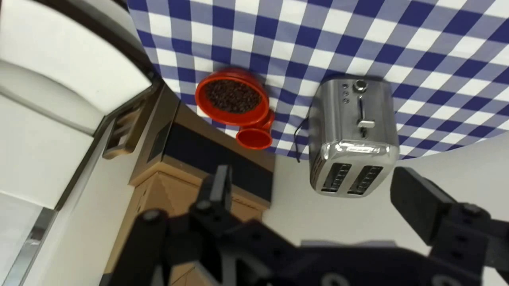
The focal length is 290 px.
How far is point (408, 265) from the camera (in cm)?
8.8
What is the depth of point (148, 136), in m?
1.336
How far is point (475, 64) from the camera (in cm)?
55.5
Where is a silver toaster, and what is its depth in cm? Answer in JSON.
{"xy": [354, 143], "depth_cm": 53.4}
